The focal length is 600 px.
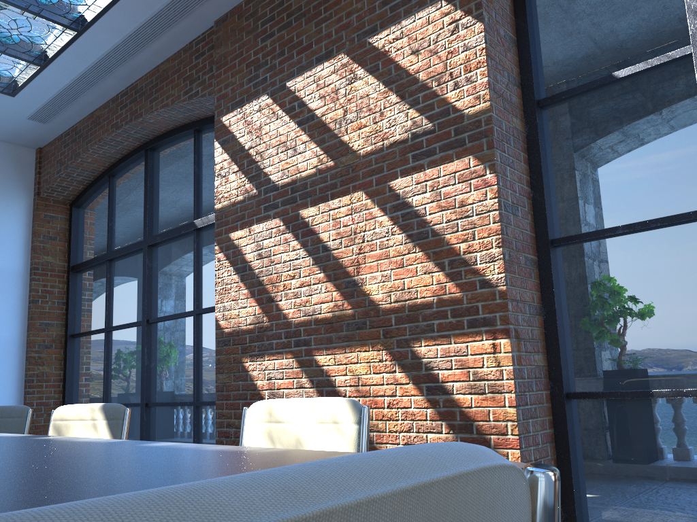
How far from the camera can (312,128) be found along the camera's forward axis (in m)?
4.08

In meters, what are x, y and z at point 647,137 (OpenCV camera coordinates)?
(1.53, -0.75, 3.08)

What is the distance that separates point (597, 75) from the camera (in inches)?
129

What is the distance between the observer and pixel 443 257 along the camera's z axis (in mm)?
3267

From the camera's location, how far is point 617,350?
307cm

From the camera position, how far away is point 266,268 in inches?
168

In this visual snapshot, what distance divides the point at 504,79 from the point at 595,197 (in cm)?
82

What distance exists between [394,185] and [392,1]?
1.17m

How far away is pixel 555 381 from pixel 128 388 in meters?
4.67

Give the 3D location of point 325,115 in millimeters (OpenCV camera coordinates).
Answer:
(-151, -1124, 4002)

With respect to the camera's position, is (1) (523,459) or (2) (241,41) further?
(2) (241,41)

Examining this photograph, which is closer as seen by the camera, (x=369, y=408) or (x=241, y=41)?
(x=369, y=408)

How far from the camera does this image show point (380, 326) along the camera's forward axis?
351cm

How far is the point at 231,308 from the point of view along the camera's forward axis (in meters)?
4.48

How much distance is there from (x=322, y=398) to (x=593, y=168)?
7.27 feet

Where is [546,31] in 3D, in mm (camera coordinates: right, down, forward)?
(1151, -1478, 3512)

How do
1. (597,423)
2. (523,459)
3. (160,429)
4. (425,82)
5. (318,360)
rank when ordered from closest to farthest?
(523,459), (597,423), (425,82), (318,360), (160,429)

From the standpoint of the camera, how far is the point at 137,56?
5.50 m

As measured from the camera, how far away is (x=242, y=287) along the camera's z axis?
4416 mm

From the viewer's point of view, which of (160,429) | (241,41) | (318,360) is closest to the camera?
(318,360)

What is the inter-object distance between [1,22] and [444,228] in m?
4.20

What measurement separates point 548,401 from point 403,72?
205 centimetres
